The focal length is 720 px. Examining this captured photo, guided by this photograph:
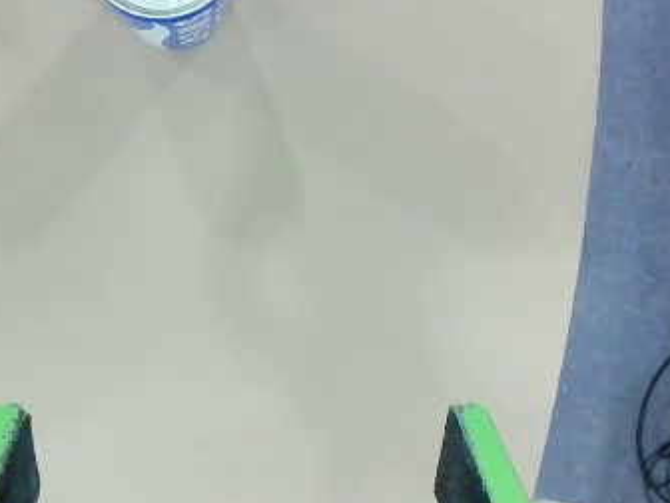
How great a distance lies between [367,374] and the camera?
40.7 centimetres

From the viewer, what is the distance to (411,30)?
14.64 inches

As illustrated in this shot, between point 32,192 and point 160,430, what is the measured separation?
5.90 inches

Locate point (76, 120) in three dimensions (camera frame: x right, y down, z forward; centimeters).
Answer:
(-13.1, -6.7, 35.1)

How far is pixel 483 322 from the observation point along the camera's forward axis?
1.356 feet

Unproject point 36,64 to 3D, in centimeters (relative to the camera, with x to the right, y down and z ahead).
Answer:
(-15.1, -9.6, 34.1)

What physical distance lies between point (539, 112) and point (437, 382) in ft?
0.537

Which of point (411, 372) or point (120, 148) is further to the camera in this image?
point (411, 372)

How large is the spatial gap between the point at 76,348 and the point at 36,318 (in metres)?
0.027

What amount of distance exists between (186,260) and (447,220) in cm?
14.3

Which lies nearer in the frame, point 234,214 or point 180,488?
point 234,214

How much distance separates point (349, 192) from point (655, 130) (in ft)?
4.065

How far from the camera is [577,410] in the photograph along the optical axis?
4.958 feet

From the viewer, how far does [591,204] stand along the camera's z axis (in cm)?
141.6

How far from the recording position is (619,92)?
1.379m

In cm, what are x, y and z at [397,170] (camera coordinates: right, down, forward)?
(3.4, -4.3, 38.6)

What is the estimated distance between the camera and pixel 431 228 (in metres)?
0.396

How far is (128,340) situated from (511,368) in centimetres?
22.3

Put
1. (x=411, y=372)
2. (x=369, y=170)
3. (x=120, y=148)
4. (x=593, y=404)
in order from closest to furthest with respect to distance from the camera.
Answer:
(x=120, y=148), (x=369, y=170), (x=411, y=372), (x=593, y=404)

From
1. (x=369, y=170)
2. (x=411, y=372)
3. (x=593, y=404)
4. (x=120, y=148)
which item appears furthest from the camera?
(x=593, y=404)

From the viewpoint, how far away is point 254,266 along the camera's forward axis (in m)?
0.383

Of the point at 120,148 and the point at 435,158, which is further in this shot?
the point at 435,158

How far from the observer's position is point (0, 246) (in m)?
0.356
